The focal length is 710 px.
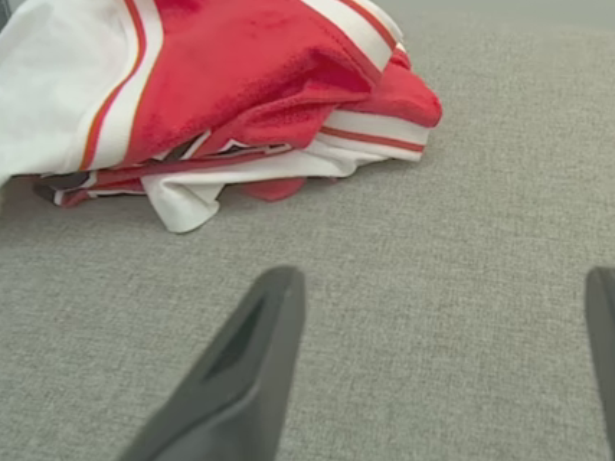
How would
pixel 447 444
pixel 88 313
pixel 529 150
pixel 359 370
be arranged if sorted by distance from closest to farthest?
pixel 447 444 → pixel 359 370 → pixel 88 313 → pixel 529 150

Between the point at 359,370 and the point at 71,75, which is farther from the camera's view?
the point at 71,75

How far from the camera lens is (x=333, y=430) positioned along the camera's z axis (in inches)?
8.34

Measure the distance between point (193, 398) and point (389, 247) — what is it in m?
0.194

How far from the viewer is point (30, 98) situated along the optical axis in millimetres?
288

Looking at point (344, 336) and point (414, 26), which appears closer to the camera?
point (344, 336)

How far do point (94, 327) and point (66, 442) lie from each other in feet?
0.145

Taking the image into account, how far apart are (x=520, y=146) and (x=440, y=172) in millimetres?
46

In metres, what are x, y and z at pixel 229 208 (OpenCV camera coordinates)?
(-0.031, -0.009, 0.295)

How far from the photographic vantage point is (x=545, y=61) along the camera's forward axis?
40.5 centimetres

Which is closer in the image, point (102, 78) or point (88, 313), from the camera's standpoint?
point (88, 313)

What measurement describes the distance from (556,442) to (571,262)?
0.080 metres

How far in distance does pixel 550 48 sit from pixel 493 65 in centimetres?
5.4

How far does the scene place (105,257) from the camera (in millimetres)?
279

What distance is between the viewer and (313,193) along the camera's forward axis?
0.981 feet

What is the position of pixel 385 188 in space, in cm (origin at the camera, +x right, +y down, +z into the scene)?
(3.4, -1.8, 29.9)

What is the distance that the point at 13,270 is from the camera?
0.910ft

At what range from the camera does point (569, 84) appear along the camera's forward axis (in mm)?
375

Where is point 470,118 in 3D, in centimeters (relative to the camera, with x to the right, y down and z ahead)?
(8.1, -5.6, 34.3)

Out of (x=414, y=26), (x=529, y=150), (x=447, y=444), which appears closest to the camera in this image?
(x=447, y=444)

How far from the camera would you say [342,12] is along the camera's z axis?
271mm

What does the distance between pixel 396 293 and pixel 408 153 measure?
0.253ft

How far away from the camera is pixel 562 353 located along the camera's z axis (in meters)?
0.225
